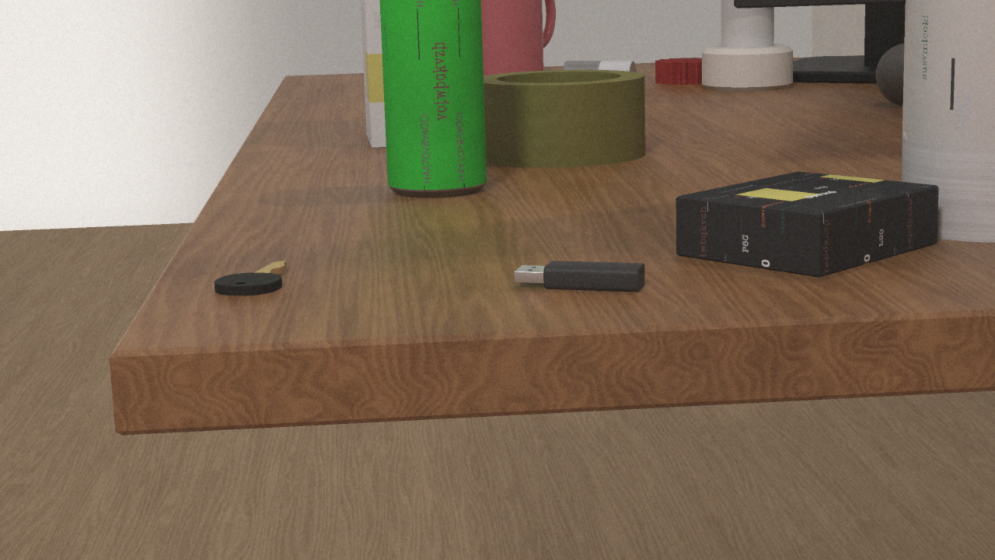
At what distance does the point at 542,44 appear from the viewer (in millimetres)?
1577

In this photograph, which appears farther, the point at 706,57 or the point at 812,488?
the point at 812,488

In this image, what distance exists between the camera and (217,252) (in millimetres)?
712

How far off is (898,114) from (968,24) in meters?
0.488

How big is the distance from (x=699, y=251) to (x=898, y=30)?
0.818 m

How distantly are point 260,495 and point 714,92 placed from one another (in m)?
1.675

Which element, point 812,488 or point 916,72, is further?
point 812,488

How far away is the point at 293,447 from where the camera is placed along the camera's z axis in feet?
10.097

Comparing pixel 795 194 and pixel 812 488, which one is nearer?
pixel 795 194

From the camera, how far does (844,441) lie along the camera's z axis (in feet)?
9.894

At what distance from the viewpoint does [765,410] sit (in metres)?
3.225

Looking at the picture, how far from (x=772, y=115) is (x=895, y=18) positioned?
0.305 m

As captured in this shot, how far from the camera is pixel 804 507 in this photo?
105.47 inches

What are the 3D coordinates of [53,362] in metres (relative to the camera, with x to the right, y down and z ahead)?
(-1.040, 0.194, 3.762)

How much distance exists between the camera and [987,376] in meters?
0.568

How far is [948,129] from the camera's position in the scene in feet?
2.234

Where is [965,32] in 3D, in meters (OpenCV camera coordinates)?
(0.195, -0.103, 0.669)

